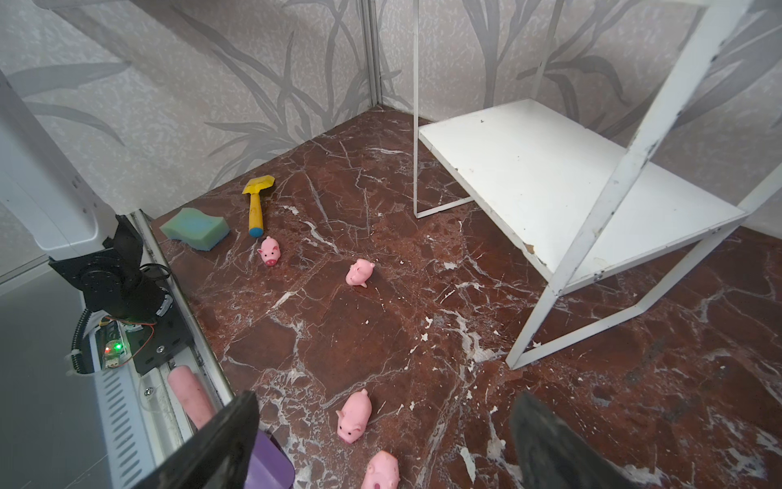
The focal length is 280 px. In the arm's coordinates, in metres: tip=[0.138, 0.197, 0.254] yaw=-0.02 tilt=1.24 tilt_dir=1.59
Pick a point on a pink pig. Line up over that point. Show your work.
Pink pig: pixel (356, 410)
Going straight down, the gripper lands at: (406, 486)
Offset right in the picture ≈ -0.048 m
Offset up in the picture ≈ 0.061 m
Picture right, in the arm's axes = (cos(yaw), sin(yaw)) = (cos(-0.02), sin(-0.02)) = (1.000, -0.020)
Picture up, in the arm's axes = (-sin(yaw), cos(yaw)) = (0.020, 1.000)
Move = offset right · picture right + offset up · picture up = -0.048 · (1.000, -0.020) + 0.061 · (0.020, 1.000) = (-0.047, 0.062) m
Goal = tip + move = (0.138, 0.197) + (-0.047, 0.062) = (0.091, 0.259) m
Distance to move = √((-0.047)² + 0.062²) = 0.078 m
Lined up before the move (within 0.02 m)? 0.078 ≥ 0.02, so no
